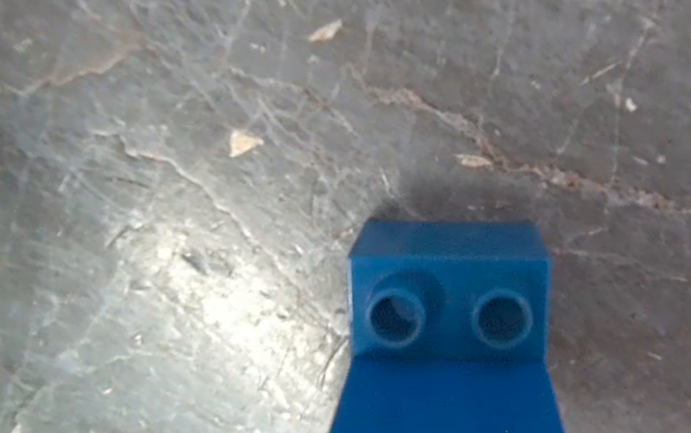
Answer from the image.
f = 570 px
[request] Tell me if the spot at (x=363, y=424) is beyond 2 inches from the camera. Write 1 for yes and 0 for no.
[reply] 1
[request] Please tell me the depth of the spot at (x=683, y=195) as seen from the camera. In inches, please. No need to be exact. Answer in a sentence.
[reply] Seen from the camera, the spot at (x=683, y=195) lies at a depth of 4 inches.
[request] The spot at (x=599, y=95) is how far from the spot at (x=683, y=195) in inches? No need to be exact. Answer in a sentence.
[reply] A string stretched from the spot at (x=683, y=195) to the spot at (x=599, y=95) would measure 1 inch.
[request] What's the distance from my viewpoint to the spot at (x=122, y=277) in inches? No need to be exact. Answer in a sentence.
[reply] The z-distance from the camera to the spot at (x=122, y=277) is 5 inches.
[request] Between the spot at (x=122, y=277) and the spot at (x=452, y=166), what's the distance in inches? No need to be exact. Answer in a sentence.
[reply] The distance of the spot at (x=122, y=277) from the spot at (x=452, y=166) is about 3 inches.
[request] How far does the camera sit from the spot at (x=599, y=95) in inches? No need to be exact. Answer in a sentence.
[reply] The distance from the camera to the spot at (x=599, y=95) is 4 inches.
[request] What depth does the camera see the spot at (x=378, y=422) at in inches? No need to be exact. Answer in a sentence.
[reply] The spot at (x=378, y=422) is at a depth of 3 inches.
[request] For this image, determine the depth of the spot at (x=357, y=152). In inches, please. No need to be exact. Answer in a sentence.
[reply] The range from the camera to the spot at (x=357, y=152) is 4 inches.
